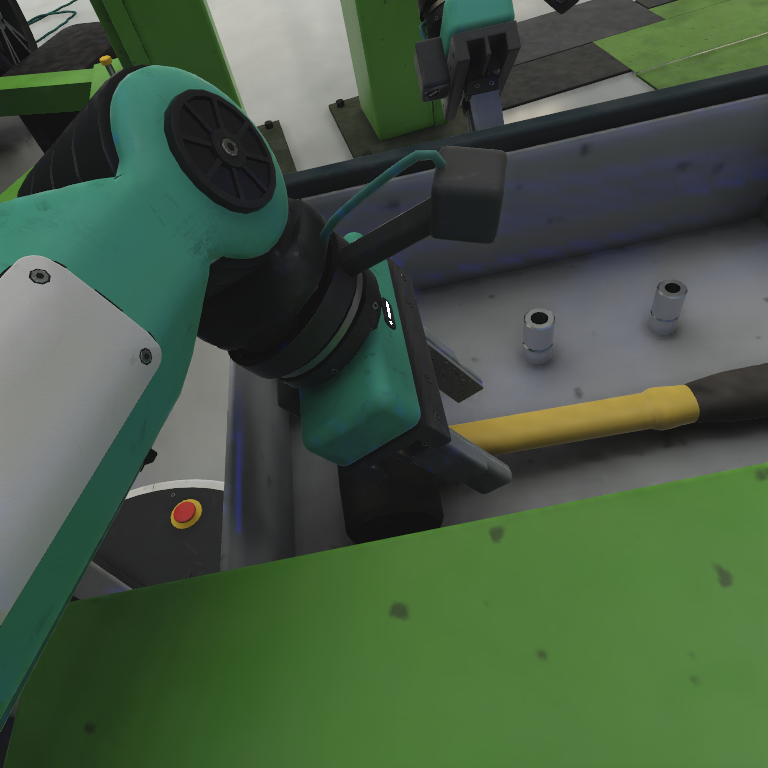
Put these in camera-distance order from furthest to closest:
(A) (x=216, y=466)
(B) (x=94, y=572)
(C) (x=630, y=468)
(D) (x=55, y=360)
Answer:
(A) (x=216, y=466), (B) (x=94, y=572), (C) (x=630, y=468), (D) (x=55, y=360)

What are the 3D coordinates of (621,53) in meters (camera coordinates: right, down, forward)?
(0.834, -1.161, 2.024)

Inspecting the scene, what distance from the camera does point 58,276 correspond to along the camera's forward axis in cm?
13.3

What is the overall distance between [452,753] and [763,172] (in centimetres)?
46.8

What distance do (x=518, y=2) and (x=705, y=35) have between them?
0.826 metres

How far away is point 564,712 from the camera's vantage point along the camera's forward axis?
6.12 inches

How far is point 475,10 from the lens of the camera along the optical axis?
15.98 inches

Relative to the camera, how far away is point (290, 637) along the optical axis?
0.179 meters

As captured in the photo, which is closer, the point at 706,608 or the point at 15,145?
the point at 706,608

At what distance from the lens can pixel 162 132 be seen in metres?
0.168

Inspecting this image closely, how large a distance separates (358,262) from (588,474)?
216mm

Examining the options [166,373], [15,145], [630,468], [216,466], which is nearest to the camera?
[166,373]

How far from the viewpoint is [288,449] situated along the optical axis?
39.6 centimetres

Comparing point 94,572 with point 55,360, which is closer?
point 55,360

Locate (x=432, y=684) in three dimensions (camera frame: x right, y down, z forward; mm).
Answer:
(14, 86, 165)

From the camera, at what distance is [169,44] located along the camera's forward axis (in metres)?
1.529

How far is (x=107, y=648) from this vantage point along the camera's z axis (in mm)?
186

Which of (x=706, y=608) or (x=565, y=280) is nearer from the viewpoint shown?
(x=706, y=608)

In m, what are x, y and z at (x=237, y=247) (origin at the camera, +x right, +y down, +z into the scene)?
(-0.047, -0.043, 0.183)

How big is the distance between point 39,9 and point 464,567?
4679mm

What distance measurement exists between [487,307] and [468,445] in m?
0.190

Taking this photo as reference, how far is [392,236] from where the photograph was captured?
0.211 m

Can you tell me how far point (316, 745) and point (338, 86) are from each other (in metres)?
2.447
